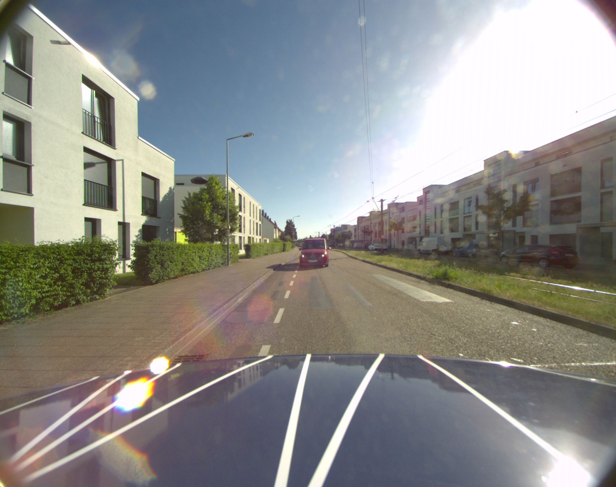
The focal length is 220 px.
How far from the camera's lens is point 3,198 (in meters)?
6.35

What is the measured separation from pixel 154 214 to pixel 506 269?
21.1m

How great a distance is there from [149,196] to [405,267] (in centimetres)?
1484

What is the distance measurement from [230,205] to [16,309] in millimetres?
12378

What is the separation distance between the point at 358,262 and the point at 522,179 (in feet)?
78.7

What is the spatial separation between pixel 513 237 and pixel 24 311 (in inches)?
1377

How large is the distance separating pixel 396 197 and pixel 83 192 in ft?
89.7

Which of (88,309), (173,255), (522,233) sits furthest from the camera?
(522,233)

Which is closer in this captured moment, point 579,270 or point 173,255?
point 173,255

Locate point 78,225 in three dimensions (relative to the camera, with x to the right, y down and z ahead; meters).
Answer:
(-8.99, -0.79, 8.41)

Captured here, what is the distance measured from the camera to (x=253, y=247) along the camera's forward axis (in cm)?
2154

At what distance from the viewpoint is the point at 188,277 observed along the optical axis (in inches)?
387

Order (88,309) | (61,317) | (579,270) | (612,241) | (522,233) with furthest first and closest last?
1. (522,233)
2. (612,241)
3. (579,270)
4. (88,309)
5. (61,317)

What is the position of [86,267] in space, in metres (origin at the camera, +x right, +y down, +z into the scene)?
(-5.32, 0.52, 5.16)

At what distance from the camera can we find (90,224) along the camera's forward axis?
29.9 ft

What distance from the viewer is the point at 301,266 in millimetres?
14173

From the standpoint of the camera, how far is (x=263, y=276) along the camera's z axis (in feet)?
35.1

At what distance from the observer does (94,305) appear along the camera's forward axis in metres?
5.38

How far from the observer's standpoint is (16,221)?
23.0 ft

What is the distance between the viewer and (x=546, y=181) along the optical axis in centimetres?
2279

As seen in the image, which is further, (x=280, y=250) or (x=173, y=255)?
(x=280, y=250)

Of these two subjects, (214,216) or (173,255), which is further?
(214,216)

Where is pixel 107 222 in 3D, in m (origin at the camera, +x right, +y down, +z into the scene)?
(-9.01, -1.03, 9.64)
